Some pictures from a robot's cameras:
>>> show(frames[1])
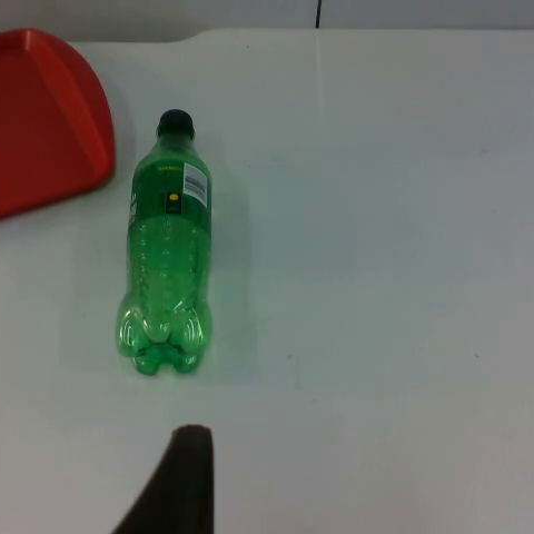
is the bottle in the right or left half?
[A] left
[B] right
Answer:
[A]
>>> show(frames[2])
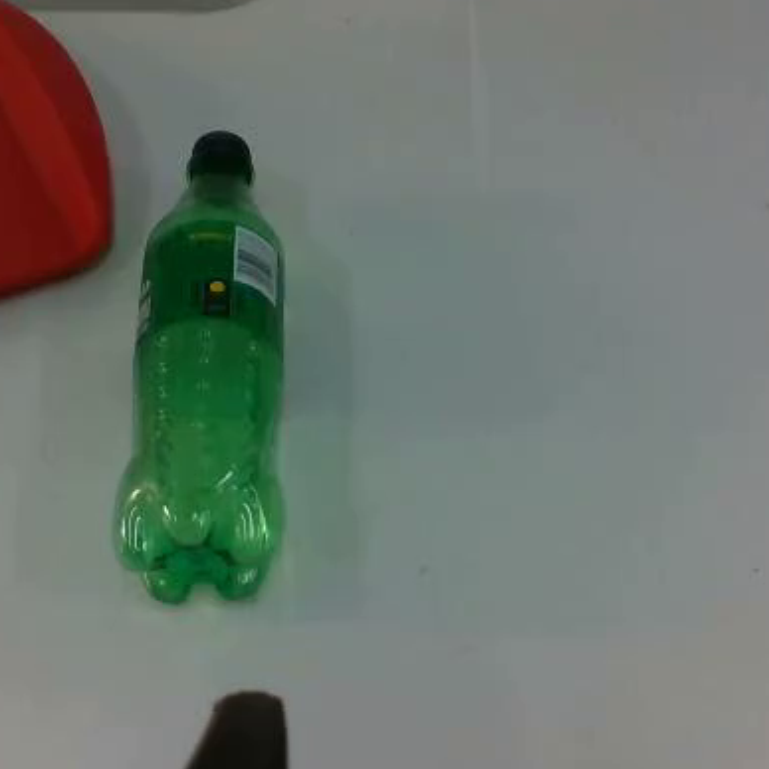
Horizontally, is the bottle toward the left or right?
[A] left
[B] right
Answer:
[A]
